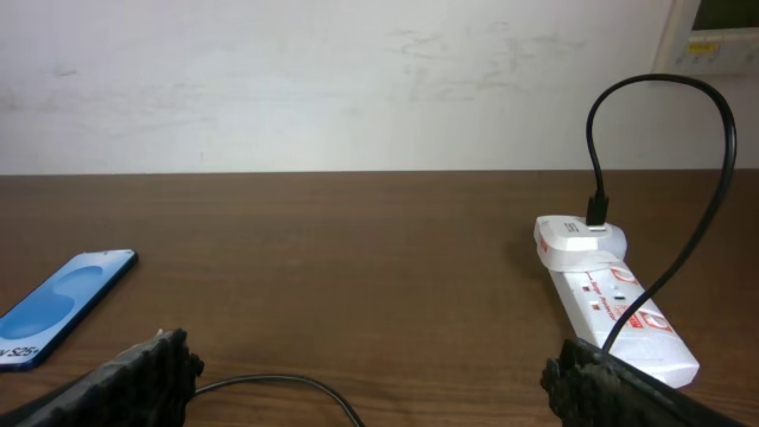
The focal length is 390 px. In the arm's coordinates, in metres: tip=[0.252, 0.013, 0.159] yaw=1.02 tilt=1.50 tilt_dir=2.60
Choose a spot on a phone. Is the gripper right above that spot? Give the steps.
Phone: at (43, 318)
Going straight down, the gripper lands: below the picture
Offset right in the picture ≈ -0.316 m
Offset up in the picture ≈ 0.188 m
Picture right, in the arm's axes = (cos(yaw), sin(yaw)) = (cos(1.02), sin(1.02)) = (0.523, 0.852)
Picture up, in the arm's axes = (-sin(yaw), cos(yaw)) = (-0.852, 0.523)
Move = offset right × picture right + offset up × picture up = -0.316 × (0.523, 0.852) + 0.188 × (-0.852, 0.523) = (-0.325, -0.171) m
Target = tip + move = (0.252, 0.013) + (-0.325, -0.171) = (-0.073, -0.158) m
Distance to move = √((-0.325)² + (-0.171)²) = 0.367 m
Lined up (within 0.02 m)? 0.367 ≥ 0.02, so no
